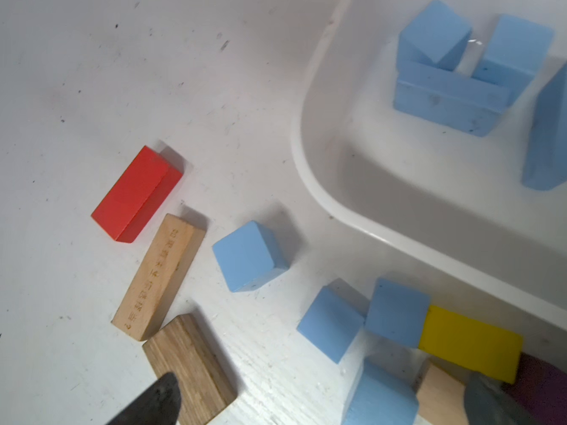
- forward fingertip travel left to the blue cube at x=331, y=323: 61 millimeters
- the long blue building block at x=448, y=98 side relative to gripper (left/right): Right
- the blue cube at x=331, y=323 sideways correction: 4 millimeters to the right
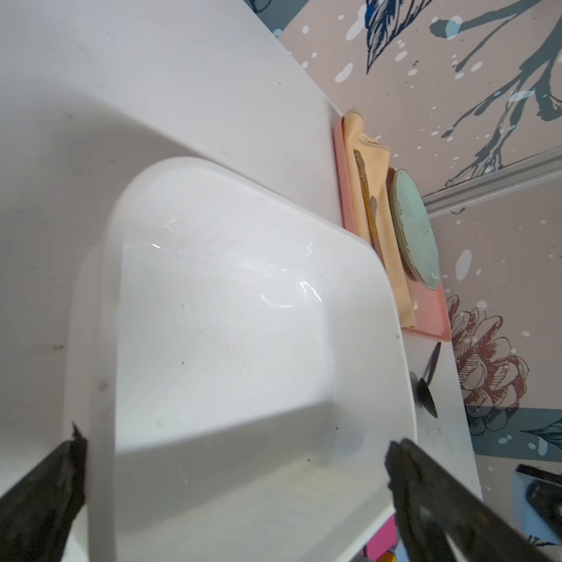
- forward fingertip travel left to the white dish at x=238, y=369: 94 millimeters
